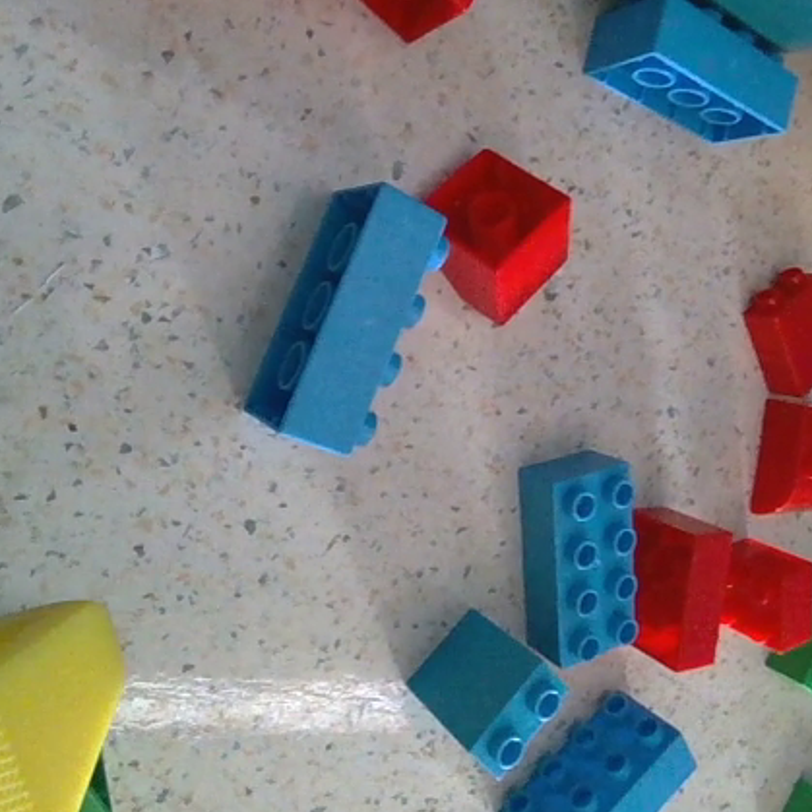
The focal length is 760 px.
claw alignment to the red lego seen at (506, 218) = Right 8 mm; up 16 mm.
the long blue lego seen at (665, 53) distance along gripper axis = 167 mm.
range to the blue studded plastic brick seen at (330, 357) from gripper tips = 94 mm.
